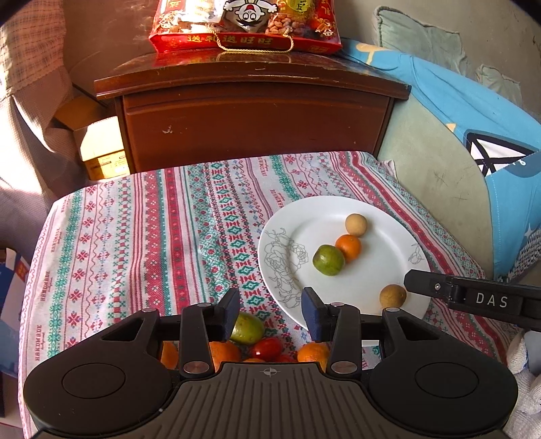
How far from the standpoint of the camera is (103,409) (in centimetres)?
3.7

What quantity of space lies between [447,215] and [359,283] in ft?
0.704

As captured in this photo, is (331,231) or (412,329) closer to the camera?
(412,329)

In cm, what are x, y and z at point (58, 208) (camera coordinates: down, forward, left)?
(-3.7, 27.7, 32.0)

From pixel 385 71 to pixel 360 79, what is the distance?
0.470ft

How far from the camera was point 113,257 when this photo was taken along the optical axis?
248 millimetres

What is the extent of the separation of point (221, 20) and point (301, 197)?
0.387m

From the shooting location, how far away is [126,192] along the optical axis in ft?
1.016

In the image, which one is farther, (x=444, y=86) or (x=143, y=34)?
(x=143, y=34)

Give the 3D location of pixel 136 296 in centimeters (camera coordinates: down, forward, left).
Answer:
(6.3, 21.9, 13.3)

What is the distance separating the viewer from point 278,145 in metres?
0.391

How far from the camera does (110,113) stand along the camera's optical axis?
56.3 centimetres

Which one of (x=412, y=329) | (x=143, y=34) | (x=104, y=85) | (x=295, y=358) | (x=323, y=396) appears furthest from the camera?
(x=143, y=34)

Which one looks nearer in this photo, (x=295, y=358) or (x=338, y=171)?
(x=295, y=358)

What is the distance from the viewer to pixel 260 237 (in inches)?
10.71

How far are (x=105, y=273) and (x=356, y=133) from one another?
0.441 m

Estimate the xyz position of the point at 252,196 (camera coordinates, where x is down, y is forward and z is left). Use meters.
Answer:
(-0.049, 0.335, 0.025)

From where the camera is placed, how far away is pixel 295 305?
221mm

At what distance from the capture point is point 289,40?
403 millimetres

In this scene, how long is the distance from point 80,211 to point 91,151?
0.197 meters

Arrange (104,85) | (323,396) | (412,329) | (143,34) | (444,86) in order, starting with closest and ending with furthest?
(323,396)
(412,329)
(104,85)
(444,86)
(143,34)

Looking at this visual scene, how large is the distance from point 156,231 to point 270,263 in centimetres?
14.5

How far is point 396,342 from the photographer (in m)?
0.068
